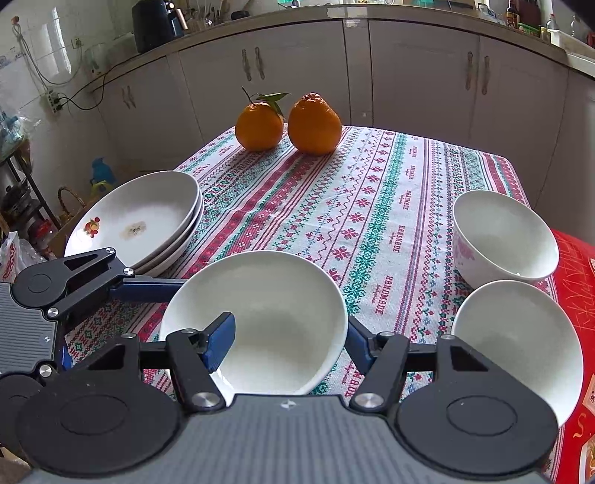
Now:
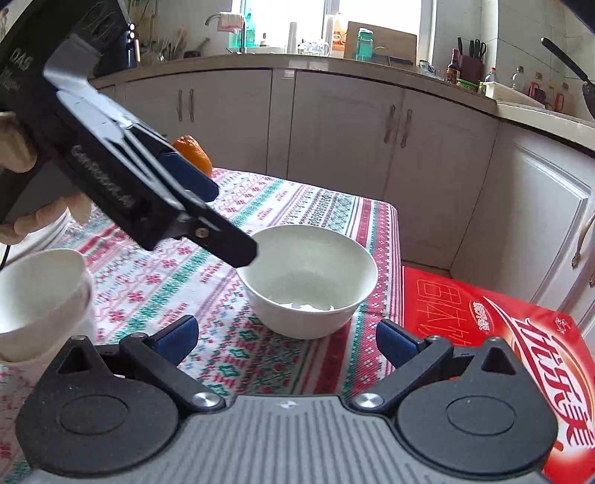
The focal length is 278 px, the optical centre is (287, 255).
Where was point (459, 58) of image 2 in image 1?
[516, 2]
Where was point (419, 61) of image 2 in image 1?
[478, 5]
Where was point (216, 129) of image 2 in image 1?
[291, 84]
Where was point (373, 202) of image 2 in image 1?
[491, 156]
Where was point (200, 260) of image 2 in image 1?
[380, 227]
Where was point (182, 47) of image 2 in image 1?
[226, 10]
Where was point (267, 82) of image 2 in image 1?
[338, 33]
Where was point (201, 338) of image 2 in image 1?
[421, 311]
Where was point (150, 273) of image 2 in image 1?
[334, 246]
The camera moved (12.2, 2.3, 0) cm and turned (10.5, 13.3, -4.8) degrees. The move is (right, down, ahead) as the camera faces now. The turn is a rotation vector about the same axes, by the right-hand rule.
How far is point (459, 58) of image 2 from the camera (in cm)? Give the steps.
Match in image 1: (516, 2)
Lens distortion: too large to triangulate
Estimated depth ≈ 87.1 cm
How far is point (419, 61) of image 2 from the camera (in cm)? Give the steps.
Match in image 1: (478, 5)
Lens distortion: too large to triangulate
Estimated depth ≈ 98.2 cm
